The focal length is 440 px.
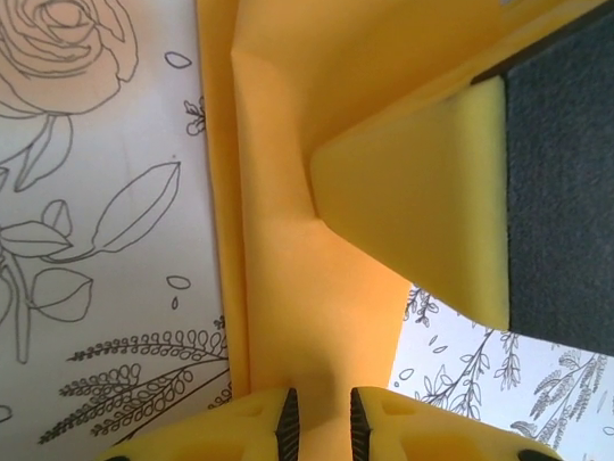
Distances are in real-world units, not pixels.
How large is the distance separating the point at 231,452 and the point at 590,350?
0.184 ft

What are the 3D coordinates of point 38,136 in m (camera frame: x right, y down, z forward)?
(-0.042, -0.015, 0.070)

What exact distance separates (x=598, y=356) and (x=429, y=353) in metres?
0.108

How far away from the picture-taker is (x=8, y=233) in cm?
6.9

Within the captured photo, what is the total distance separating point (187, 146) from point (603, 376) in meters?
0.198

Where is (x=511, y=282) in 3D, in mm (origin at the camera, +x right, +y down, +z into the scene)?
(28, 7, 60)

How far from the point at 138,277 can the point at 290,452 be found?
4.3 cm

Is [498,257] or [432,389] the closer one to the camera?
[498,257]

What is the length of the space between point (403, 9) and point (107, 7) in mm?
57

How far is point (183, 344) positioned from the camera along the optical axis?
84 millimetres

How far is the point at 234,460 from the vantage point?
69 mm

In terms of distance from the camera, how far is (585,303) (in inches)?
2.34

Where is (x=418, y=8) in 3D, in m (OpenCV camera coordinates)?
(0.023, -0.046, 0.092)

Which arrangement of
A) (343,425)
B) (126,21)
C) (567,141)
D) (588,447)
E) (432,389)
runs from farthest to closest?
(588,447)
(432,389)
(343,425)
(126,21)
(567,141)

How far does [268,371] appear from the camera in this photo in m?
0.091

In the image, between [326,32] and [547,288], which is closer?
[547,288]

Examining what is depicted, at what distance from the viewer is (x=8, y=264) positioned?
69 mm

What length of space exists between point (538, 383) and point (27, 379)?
0.516 ft

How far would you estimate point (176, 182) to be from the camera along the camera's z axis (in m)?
0.082

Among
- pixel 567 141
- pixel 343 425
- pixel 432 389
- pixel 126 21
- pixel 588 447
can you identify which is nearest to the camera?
pixel 567 141

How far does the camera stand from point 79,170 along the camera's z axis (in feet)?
0.241

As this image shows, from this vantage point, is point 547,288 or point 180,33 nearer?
point 547,288

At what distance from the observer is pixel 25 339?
0.070 meters
